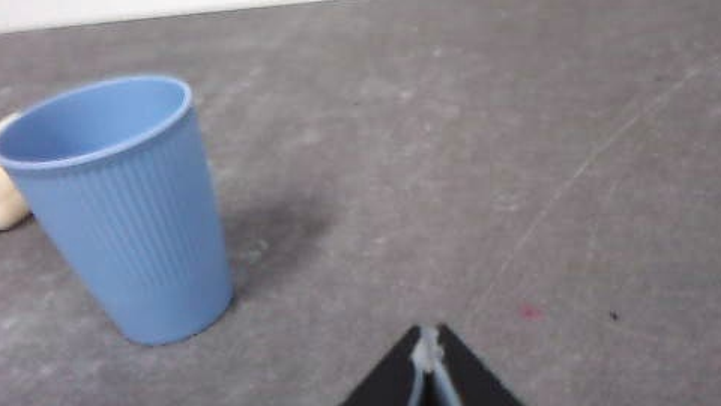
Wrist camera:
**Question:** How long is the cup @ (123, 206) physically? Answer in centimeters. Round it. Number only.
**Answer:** 12

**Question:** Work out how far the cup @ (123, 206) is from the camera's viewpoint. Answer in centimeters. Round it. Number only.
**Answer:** 27

